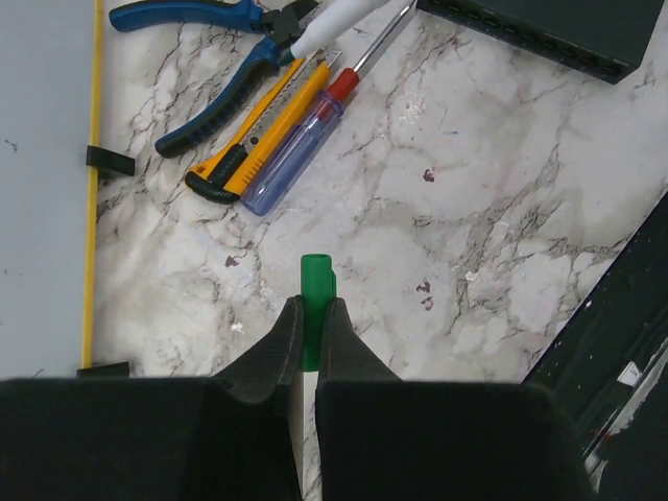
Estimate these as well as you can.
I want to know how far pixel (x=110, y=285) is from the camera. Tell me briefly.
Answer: Around 286 millimetres.
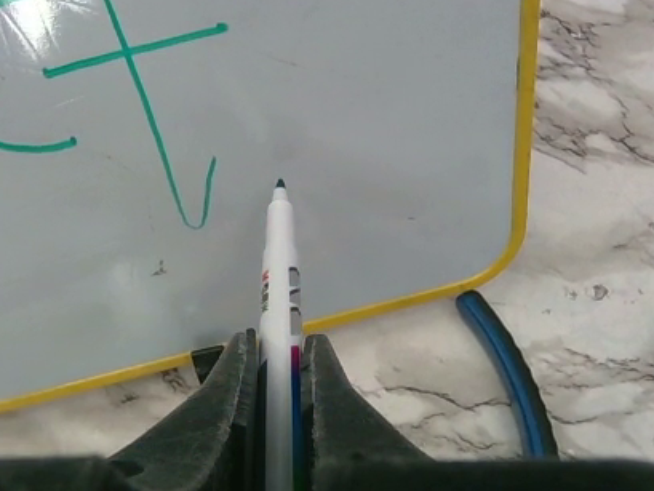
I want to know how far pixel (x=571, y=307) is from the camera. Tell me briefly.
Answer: Around 273 millimetres.
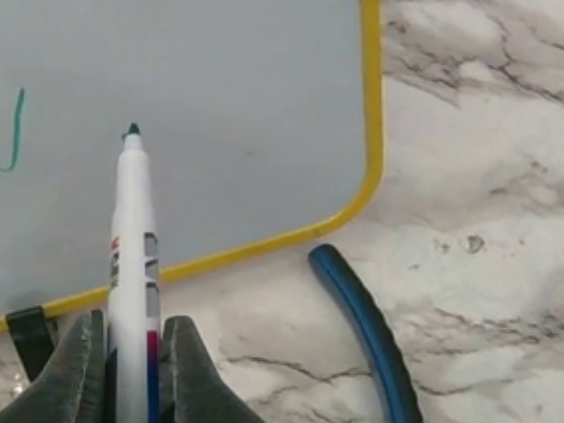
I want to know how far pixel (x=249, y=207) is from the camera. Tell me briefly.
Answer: Around 267 millimetres.
